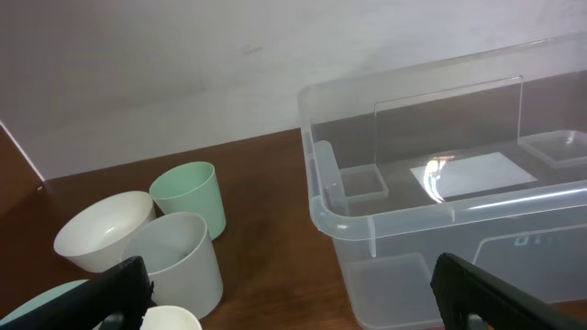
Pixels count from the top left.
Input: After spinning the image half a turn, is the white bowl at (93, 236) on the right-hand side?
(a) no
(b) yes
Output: b
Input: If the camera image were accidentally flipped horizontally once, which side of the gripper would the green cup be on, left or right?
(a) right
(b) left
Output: a
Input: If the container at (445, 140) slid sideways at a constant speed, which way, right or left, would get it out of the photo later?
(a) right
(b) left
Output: b
